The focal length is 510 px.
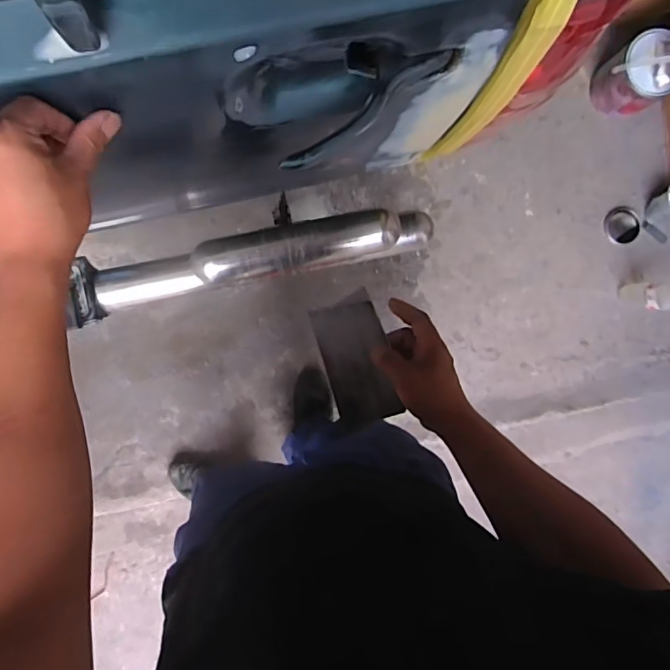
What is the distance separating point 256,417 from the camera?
1.324 meters

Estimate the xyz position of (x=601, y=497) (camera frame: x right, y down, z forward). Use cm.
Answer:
(78.7, 48.0, 150.1)

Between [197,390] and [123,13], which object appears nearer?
[123,13]

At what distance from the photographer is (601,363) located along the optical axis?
1.413 meters

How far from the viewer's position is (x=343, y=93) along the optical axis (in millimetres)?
414

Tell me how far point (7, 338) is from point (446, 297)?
1200 millimetres

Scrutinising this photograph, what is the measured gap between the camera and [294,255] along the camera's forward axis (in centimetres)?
83.4

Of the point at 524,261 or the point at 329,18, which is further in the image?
the point at 524,261

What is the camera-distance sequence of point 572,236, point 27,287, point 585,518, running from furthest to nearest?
point 572,236, point 585,518, point 27,287

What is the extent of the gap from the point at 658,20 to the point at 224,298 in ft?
4.280

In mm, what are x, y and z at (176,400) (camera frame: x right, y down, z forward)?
(-411, 170, 1320)

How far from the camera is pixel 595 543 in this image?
43.3 cm

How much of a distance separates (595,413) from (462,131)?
1165 millimetres

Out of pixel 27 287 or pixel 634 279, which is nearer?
pixel 27 287

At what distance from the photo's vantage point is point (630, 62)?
1.243m

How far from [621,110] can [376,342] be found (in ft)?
3.973

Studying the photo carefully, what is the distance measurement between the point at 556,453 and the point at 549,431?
0.067m

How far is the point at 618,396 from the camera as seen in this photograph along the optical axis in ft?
4.653

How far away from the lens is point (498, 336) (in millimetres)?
1393

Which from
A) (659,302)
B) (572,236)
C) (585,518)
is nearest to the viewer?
(585,518)

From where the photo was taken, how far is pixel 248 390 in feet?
4.331

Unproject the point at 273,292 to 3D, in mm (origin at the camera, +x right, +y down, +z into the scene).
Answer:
(-159, -111, 1317)

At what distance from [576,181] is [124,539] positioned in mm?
1535
